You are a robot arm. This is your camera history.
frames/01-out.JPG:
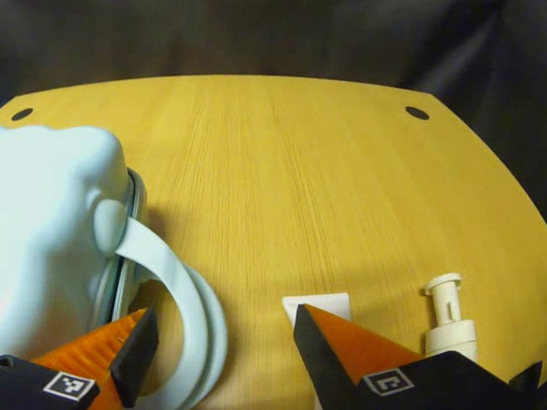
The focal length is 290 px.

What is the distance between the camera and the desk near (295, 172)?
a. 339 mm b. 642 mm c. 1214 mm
a. 339 mm
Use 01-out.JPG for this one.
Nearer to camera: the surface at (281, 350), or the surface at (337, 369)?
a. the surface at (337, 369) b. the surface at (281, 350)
a. the surface at (337, 369)
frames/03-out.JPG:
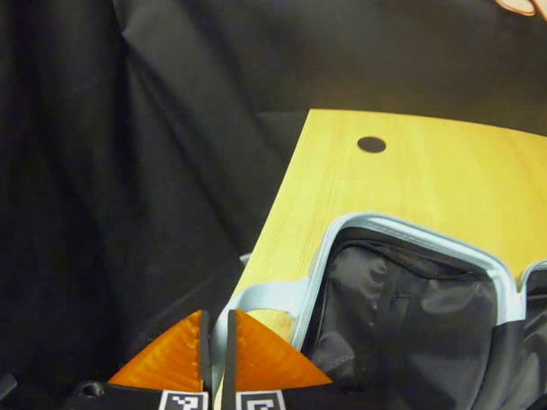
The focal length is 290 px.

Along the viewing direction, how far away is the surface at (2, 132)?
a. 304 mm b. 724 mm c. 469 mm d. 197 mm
a. 304 mm
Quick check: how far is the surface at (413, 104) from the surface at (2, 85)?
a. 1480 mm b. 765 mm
b. 765 mm
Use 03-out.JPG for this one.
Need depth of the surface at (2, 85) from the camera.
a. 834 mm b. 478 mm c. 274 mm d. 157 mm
c. 274 mm
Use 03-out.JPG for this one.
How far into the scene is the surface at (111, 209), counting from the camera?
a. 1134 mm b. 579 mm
b. 579 mm
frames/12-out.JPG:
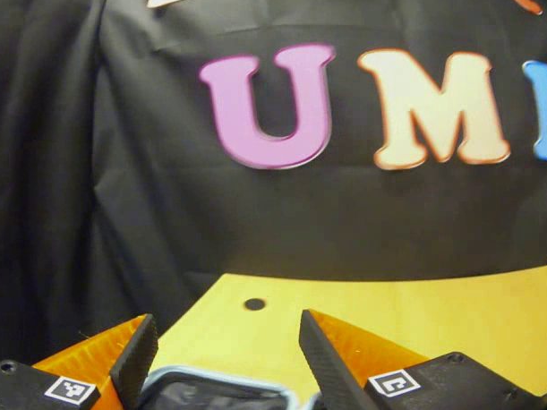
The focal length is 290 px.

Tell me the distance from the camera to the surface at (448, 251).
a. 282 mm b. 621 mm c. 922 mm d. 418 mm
b. 621 mm
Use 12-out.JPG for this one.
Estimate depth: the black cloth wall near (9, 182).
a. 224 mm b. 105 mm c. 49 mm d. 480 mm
d. 480 mm
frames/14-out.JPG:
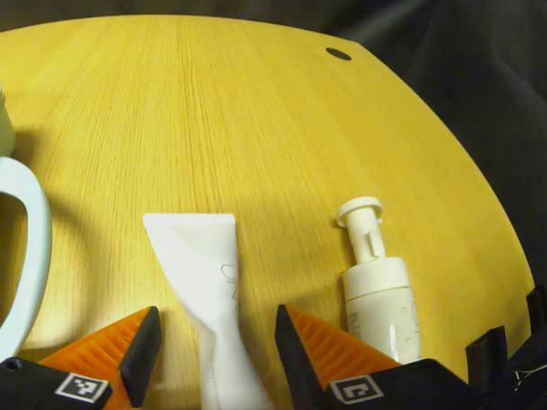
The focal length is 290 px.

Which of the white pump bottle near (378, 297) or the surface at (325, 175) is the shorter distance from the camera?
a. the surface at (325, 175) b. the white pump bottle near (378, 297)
b. the white pump bottle near (378, 297)
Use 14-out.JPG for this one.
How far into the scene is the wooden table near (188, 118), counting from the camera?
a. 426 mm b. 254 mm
b. 254 mm
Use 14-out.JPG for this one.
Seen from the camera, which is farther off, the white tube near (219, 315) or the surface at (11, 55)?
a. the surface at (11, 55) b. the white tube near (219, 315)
a. the surface at (11, 55)
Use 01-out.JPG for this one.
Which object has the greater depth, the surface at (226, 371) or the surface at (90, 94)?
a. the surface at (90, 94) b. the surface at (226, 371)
a. the surface at (90, 94)
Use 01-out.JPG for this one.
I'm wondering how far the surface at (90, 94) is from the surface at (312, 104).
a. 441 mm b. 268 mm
a. 441 mm
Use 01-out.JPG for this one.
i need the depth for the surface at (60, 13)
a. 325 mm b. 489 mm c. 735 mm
a. 325 mm
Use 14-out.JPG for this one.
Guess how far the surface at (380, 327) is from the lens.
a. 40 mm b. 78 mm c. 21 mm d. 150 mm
d. 150 mm
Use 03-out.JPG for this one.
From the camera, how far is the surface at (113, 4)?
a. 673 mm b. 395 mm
b. 395 mm
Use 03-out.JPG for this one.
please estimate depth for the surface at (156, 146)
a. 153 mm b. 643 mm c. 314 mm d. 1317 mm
b. 643 mm
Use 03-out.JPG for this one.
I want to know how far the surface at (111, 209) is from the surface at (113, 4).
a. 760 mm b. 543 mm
b. 543 mm
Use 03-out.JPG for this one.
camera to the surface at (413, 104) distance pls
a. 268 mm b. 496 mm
b. 496 mm
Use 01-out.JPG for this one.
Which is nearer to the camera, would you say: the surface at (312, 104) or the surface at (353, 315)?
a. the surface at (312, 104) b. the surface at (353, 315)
b. the surface at (353, 315)
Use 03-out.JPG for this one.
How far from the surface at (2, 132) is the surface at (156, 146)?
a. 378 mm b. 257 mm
a. 378 mm
